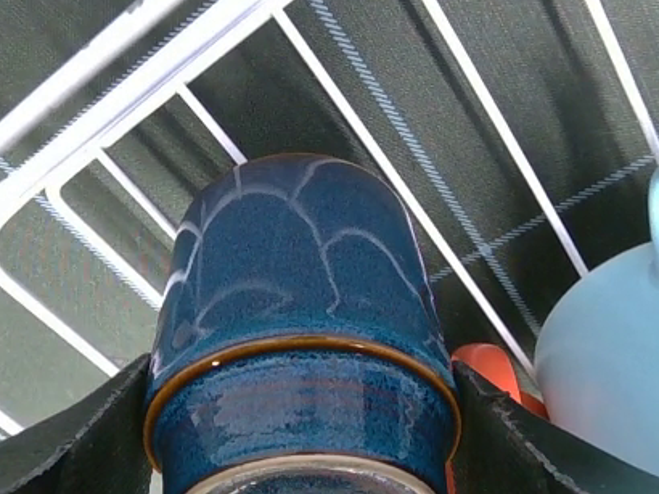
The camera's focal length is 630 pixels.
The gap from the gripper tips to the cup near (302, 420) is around 1.9 inches.
